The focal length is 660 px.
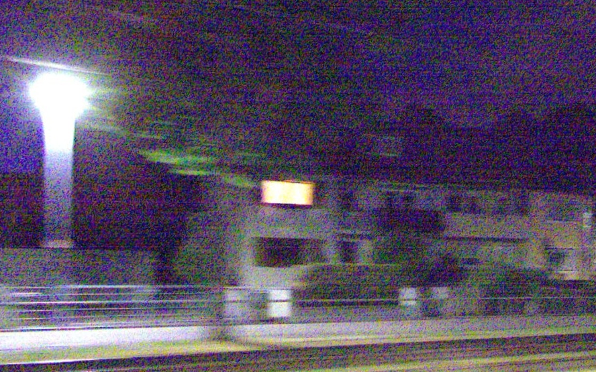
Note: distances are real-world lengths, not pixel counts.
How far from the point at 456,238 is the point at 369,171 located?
5826 mm

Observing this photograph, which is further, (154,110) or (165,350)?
(154,110)

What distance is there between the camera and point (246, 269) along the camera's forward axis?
30.4 meters

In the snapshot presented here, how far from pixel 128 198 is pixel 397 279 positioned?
168ft

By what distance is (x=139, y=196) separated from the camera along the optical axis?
70.7 meters

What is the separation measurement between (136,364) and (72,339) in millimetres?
5262

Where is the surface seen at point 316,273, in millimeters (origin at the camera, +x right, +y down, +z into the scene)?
(623, 2769, 22144)

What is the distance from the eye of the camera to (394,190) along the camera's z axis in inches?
1320

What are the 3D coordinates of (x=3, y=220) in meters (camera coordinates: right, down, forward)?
(-25.26, 3.24, 65.15)

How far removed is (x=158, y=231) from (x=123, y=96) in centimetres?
6118

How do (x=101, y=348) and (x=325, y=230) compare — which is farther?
(x=325, y=230)

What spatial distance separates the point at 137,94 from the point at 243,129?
3.35 meters

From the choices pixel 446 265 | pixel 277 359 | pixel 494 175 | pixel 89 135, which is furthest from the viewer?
pixel 89 135

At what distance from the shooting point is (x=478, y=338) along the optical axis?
13.6 metres

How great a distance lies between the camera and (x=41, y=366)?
36.5ft

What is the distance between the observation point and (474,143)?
36843 mm

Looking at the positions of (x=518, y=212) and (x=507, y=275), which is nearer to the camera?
(x=507, y=275)

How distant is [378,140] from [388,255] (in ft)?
24.6

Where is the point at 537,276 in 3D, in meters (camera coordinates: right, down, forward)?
(10.04, 3.58, 26.51)

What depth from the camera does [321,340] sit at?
12695 millimetres

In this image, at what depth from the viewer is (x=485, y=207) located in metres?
33.5

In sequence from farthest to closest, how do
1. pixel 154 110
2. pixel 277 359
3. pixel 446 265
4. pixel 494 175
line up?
pixel 494 175 > pixel 446 265 > pixel 154 110 > pixel 277 359

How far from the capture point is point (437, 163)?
109 feet
